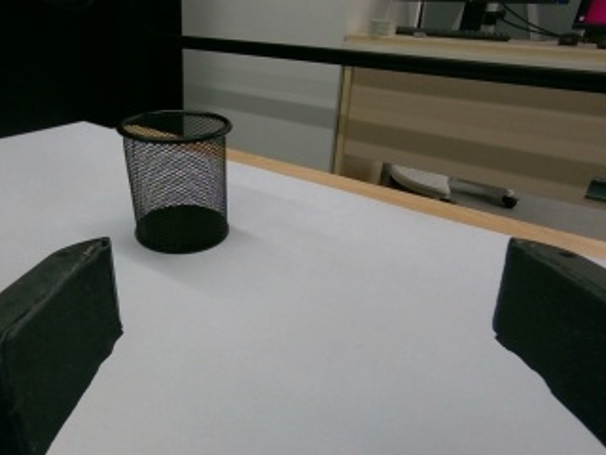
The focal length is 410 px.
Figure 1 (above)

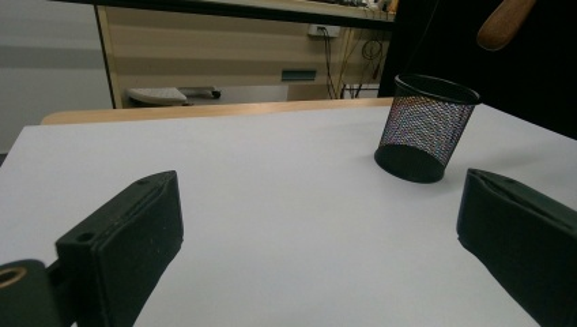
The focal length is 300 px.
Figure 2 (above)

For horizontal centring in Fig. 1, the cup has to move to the right.
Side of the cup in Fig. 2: right.
